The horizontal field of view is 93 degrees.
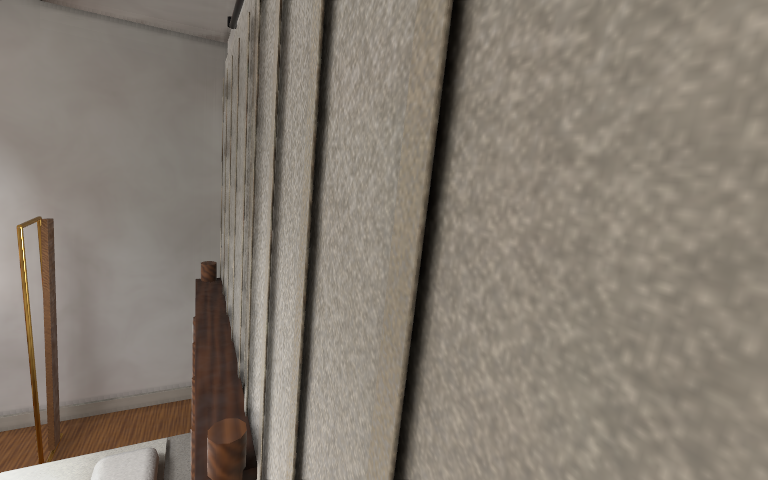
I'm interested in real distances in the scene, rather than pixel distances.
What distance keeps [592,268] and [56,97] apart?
2942 mm

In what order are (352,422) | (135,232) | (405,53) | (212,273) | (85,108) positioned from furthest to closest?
(135,232) → (85,108) → (212,273) → (352,422) → (405,53)

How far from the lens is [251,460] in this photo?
72.5 centimetres

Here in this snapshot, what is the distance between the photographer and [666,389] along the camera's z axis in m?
0.099

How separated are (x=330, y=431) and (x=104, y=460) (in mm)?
1662

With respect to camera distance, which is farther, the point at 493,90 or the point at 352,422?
the point at 352,422

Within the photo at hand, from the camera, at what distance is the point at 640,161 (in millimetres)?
105

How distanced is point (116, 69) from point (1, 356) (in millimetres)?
1916

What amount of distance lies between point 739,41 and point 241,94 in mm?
1123

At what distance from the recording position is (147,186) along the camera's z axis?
242.6 cm

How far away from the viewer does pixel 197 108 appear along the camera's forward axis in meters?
2.456

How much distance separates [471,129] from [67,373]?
10.773 ft

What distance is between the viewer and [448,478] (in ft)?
0.606

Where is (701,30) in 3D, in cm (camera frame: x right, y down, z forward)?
(8.0, -5.3, 9.3)

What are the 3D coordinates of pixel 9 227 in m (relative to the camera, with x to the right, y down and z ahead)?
(-2.213, -0.074, 2.164)

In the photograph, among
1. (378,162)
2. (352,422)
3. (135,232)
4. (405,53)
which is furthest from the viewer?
(135,232)

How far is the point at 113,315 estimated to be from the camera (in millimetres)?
2500

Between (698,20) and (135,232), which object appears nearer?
(698,20)

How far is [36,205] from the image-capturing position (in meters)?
2.197

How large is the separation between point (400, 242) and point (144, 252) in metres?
2.824

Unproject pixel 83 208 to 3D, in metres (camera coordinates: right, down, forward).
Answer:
(-1.888, -0.198, 2.300)

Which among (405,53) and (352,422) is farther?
(352,422)

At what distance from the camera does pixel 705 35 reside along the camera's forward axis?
92 mm
